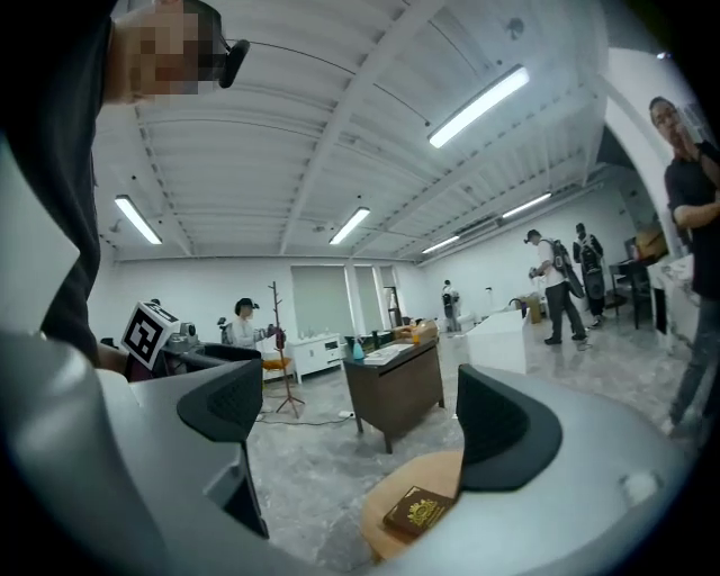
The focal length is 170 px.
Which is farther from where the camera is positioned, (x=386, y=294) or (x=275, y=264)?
(x=386, y=294)

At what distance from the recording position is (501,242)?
3.619 m

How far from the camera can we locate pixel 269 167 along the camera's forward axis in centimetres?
158.9

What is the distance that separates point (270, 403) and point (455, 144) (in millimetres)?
4311

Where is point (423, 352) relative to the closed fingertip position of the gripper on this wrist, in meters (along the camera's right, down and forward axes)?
(0.597, 0.559, 1.293)

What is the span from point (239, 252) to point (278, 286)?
1.087 m

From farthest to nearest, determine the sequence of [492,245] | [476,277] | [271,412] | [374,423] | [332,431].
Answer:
[476,277] → [492,245] → [271,412] → [332,431] → [374,423]

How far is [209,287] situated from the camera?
2.709 metres

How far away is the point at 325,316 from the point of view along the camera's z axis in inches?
160.14

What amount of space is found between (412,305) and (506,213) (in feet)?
11.566

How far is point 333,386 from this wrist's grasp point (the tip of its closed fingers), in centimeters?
294.5

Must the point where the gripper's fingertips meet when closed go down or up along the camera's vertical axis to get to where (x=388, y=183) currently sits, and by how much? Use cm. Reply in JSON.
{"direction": "up", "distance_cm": 154.8}

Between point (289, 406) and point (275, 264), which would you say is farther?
point (275, 264)

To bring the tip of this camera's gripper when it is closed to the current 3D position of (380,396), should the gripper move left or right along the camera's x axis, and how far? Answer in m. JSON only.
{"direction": "right", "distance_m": 0.170}

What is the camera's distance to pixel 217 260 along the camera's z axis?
2889mm

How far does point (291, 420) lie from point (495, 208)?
515.3 centimetres

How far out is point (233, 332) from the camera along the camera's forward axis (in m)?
1.702

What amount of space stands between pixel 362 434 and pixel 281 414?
113.9cm

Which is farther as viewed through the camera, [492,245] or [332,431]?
[492,245]

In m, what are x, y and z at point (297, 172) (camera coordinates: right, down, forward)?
(-0.726, -1.355, 1.789)

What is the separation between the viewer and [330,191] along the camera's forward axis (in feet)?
7.396

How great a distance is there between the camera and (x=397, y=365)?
1.220 m

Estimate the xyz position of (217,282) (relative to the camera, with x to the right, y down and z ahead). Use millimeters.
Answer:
(-2764, -22, 2815)

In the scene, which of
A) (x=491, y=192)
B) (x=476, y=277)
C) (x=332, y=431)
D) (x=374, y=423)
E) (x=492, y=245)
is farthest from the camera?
(x=476, y=277)

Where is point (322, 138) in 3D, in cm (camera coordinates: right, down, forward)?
(-34.3, -142.2, 134.9)

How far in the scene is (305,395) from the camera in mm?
2278

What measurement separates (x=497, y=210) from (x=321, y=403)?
17.536 feet
